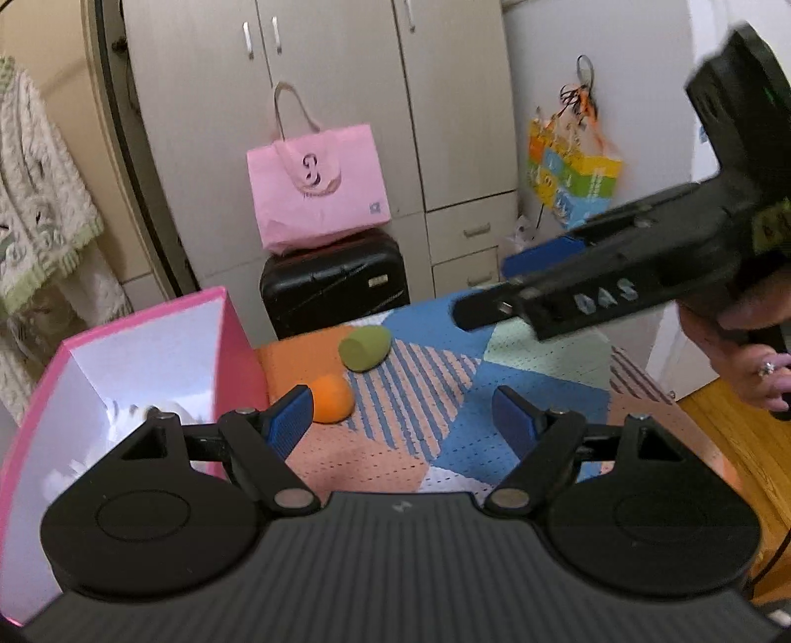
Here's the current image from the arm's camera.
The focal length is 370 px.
depth of the black suitcase - 84 cm
less depth (the patterned cloth at 421,429 vs the green egg-shaped sponge at 364,349) - the patterned cloth
the green egg-shaped sponge at 364,349 major axis length - 5 cm
the green egg-shaped sponge at 364,349 width, estimated - 4 cm
the orange ball depth (from camera) - 28 cm
